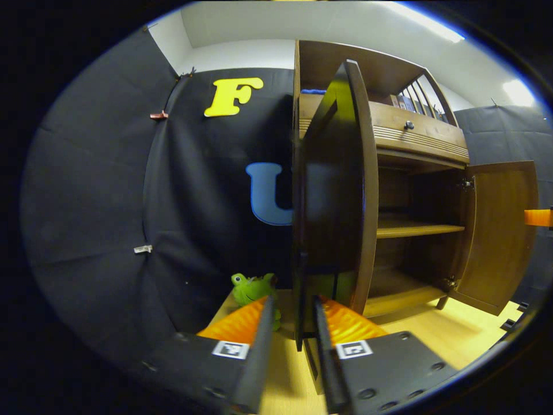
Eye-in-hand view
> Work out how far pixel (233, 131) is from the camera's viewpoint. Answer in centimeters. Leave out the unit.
78.8
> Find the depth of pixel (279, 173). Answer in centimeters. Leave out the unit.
80.7
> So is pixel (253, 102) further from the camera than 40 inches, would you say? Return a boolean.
False
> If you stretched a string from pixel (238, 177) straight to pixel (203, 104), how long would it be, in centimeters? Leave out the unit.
50.0
